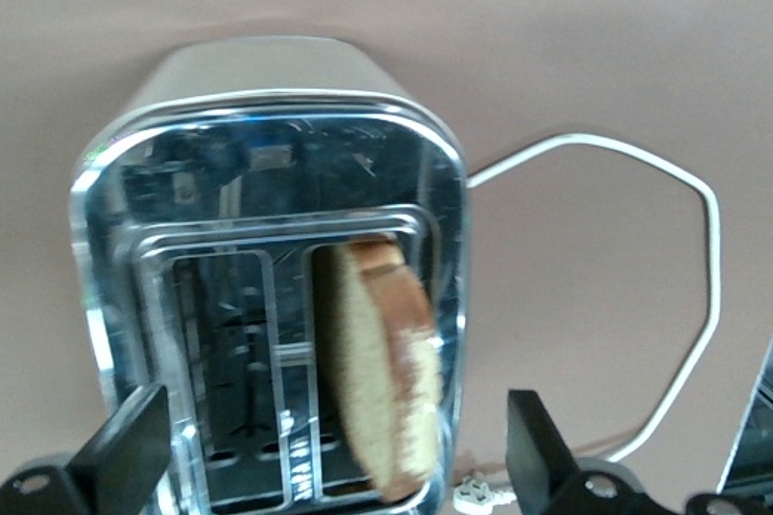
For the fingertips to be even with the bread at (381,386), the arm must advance 0.046 m.
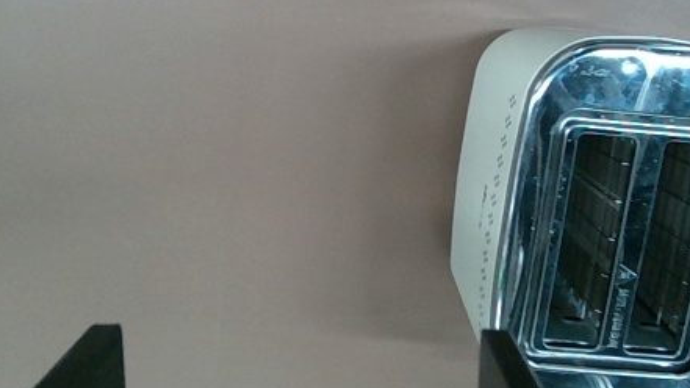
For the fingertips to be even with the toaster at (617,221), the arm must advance 0.201 m.
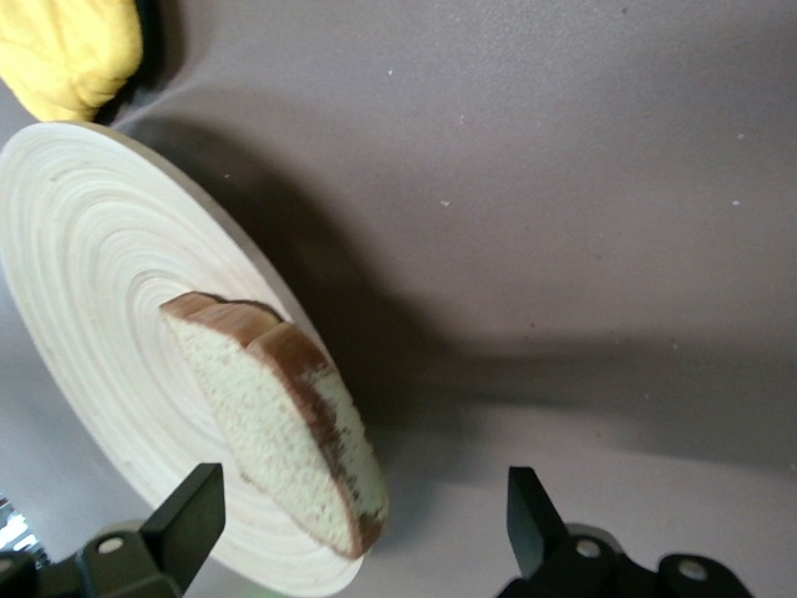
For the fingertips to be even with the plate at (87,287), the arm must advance 0.153 m.
